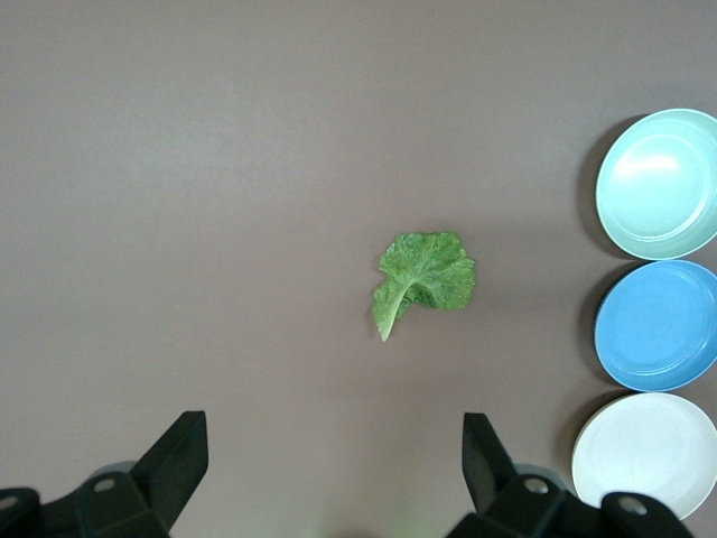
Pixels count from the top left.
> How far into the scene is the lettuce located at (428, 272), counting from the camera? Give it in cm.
59.3 cm
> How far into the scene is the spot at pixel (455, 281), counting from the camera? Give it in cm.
59.7 cm
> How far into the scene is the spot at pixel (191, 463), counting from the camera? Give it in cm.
13.7 cm
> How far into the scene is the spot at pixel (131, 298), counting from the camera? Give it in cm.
60.1 cm
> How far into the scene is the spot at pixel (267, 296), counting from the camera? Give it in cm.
60.9 cm
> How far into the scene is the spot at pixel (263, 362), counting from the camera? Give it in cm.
62.7 cm
